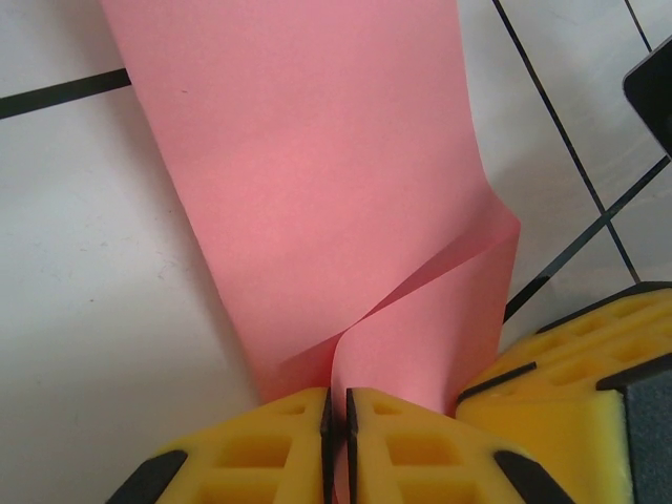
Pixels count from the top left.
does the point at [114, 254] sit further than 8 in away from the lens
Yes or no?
No.
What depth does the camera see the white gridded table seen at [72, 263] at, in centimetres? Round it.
8
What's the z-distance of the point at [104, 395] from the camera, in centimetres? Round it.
8
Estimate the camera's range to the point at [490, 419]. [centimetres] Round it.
9
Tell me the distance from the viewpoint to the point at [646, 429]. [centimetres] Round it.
7
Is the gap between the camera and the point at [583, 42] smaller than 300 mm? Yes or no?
Yes.
